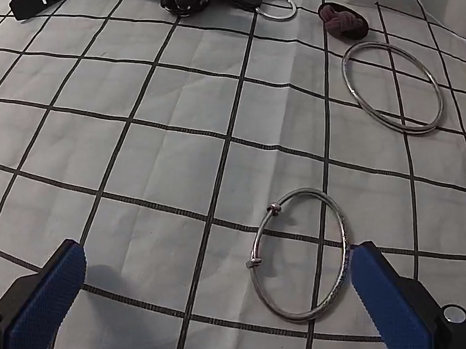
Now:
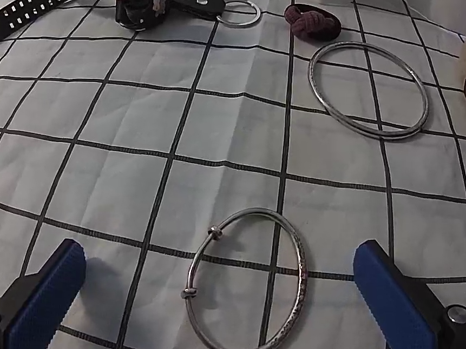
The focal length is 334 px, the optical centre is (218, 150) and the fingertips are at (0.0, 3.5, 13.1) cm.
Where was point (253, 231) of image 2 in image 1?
[304, 208]
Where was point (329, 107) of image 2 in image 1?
[362, 102]
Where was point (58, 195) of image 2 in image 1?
[117, 171]
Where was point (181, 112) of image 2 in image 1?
[233, 97]
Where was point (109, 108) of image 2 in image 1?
[162, 90]
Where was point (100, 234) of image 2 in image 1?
[167, 208]
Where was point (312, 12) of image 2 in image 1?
[345, 12]
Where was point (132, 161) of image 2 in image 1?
[192, 141]
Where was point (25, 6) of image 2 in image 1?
out of view
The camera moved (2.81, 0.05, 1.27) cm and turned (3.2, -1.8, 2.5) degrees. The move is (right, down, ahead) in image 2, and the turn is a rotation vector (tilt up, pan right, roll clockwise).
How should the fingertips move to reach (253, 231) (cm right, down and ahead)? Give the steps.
Match in image 1: (304, 208)
Lens distortion: small
Corrected for the turn = (304, 208) rotated by (-3.2, 1.8, -2.5) degrees = (319, 224)
Shift in x = 319 - 253 = 66 px
Pixels from centre = 319 - 218 = 101 px
Depth = (focal length * move right - pixels from centre * move ahead) / shift = (334 * 2.81 - 101 * 1.27) / 66 = (938.54 - 128.27) / 66 = 810.27 / 66 = 12.3 cm
Right of the camera = (x - centre x) * depth / focal length = (253 - 218) * 12.3 / 334 = 1.3 cm
Down from the camera = (y - centre y) * depth / focal length = (231 - 150) * 12.3 / 334 = 3.0 cm
From the fingertips = (right, down, depth) - fingertips = (1.3, 3.0, 12.3) - (0.0, 3.5, 13.1) = (1.3, -0.5, -0.8) cm
Between the fingers? yes
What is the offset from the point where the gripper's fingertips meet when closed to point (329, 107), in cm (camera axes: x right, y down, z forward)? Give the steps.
Match in image 1: (362, 102)
Lens distortion: too large to triangulate
Estimated depth ≈ 15.1 cm
Right of the camera ≈ 5.3 cm
Down from the camera ≈ -2.0 cm
From the fingertips = (right, down, depth) - fingertips = (5.3, -2.0, 15.1) - (0.0, 3.5, 13.1) = (5.3, -5.5, 2.0) cm
Between the fingers? no
